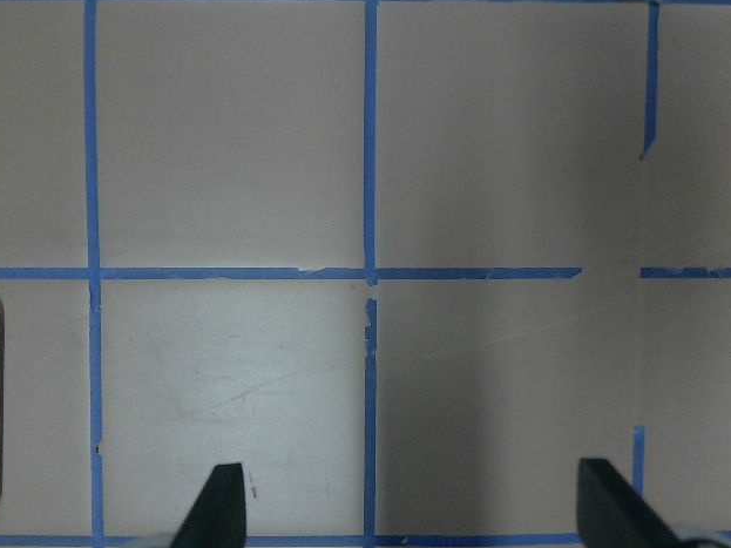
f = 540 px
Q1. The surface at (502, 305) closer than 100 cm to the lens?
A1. yes

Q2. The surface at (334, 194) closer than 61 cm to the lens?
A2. yes

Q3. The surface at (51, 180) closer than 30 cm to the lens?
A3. no

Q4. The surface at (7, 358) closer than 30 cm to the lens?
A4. no

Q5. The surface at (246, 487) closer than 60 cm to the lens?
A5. yes

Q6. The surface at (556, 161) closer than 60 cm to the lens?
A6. yes

